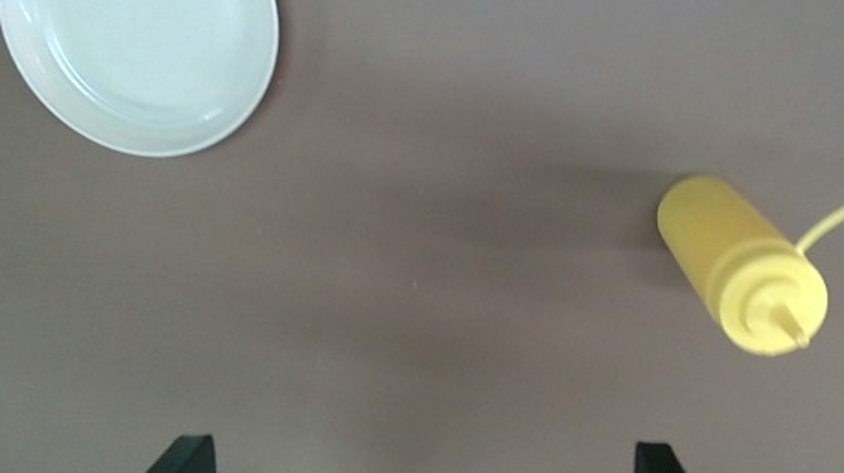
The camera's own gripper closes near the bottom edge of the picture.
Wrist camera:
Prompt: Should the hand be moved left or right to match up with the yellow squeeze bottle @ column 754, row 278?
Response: right

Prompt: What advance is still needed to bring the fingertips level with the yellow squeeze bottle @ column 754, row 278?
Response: 224 millimetres

